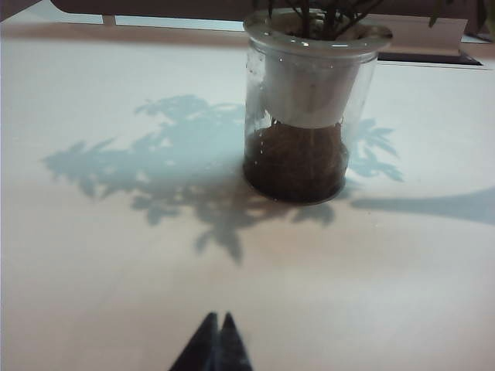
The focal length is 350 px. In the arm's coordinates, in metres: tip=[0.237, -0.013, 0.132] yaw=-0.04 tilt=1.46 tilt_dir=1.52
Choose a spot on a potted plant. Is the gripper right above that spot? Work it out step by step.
Potted plant: pixel (305, 117)
Spot straight below the gripper: below the picture
Error right in the picture ≈ 0.050 m
Error up in the picture ≈ 0.205 m
Picture right, in the arm's axes = (cos(yaw), sin(yaw)) = (cos(-0.04), sin(-0.04)) = (0.999, -0.040)
Picture up, in the arm's axes = (-sin(yaw), cos(yaw)) = (0.040, 0.999)
Move = error right × picture right + error up × picture up = 0.050 × (0.999, -0.040) + 0.205 × (0.040, 0.999) = (0.058, 0.203) m
New position = tip + move = (0.237, -0.013) + (0.058, 0.203) = (0.295, 0.190) m
Length of the move = √(0.058² + 0.203²) = 0.211 m
Lined up (within 0.02 m)? 0.211 ≥ 0.02, so no
